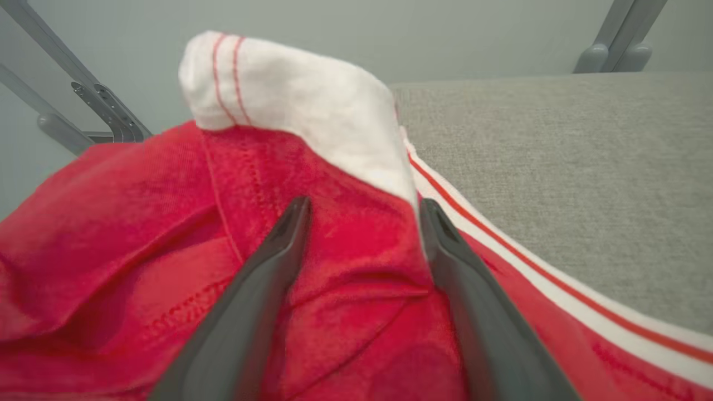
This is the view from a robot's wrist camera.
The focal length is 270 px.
**Can you tell how far the spot at pixel (636, 179) is from the camera?**
12.3 centimeters

**Between the spot at pixel (641, 210) and the spot at pixel (467, 18), which is at greater depth?**
The spot at pixel (467, 18)

**Compute the depth of the spot at pixel (519, 216) in camera coordinates.**
12.3 centimeters

**What's the depth to the spot at pixel (113, 68)?**
57.0 centimeters

